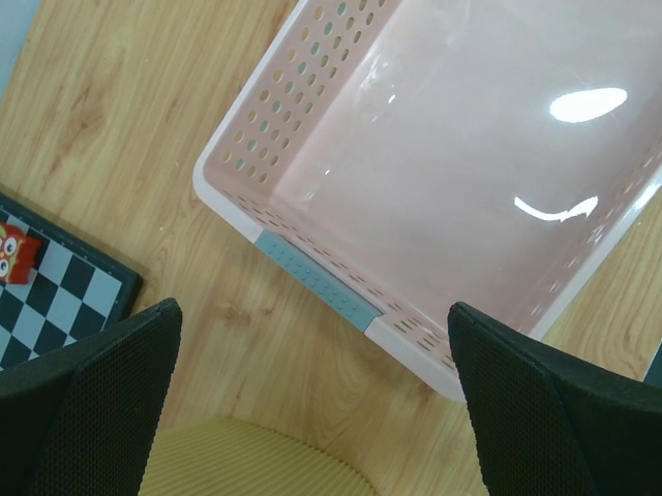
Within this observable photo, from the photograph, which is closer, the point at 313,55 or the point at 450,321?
the point at 450,321

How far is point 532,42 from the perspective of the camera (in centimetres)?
33.1

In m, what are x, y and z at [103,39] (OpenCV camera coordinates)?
(-0.250, -0.229, 0.481)

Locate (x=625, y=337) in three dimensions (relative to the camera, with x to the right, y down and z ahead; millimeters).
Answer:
(188, 57, 288)

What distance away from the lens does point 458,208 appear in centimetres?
33.2

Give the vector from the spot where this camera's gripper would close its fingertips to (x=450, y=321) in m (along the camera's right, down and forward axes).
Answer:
(0.046, 0.005, 0.002)

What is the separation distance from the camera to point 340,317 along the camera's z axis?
35.2 cm

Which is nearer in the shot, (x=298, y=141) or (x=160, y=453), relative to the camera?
(x=160, y=453)

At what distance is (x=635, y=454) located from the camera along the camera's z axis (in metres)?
0.06

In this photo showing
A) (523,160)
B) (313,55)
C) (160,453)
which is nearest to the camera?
(160,453)

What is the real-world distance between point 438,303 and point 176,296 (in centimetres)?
23.4

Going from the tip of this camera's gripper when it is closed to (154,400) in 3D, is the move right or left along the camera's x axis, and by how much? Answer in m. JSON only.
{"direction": "left", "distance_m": 0.044}

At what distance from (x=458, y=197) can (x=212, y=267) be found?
217 millimetres

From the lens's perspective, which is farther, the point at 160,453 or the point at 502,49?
the point at 502,49

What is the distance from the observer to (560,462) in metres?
0.08

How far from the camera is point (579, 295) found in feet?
0.99

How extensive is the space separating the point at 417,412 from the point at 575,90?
25.4 cm

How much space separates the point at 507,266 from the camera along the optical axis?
0.32 meters

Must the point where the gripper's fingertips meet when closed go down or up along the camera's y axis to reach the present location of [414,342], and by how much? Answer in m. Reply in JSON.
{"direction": "down", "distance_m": 0.028}

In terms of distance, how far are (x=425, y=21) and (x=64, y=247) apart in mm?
393

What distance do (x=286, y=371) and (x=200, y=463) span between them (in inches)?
4.34

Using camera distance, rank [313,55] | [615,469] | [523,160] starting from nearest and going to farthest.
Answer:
1. [615,469]
2. [313,55]
3. [523,160]

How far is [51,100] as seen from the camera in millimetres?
497

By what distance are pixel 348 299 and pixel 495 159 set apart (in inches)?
6.79

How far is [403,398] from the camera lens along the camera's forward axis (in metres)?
0.33

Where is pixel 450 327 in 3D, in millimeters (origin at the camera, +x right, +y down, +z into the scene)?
(40, 27, 151)

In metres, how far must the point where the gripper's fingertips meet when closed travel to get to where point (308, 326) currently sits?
0.22
